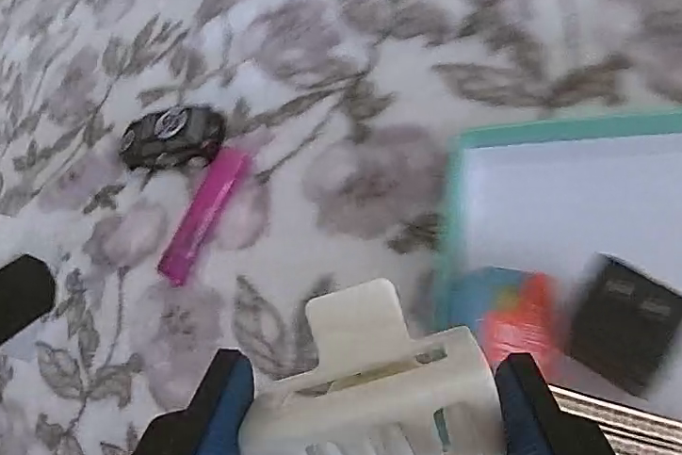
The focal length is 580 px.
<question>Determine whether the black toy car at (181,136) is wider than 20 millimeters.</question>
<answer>Yes</answer>
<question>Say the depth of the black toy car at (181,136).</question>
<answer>Depth: 12.1 inches.</answer>
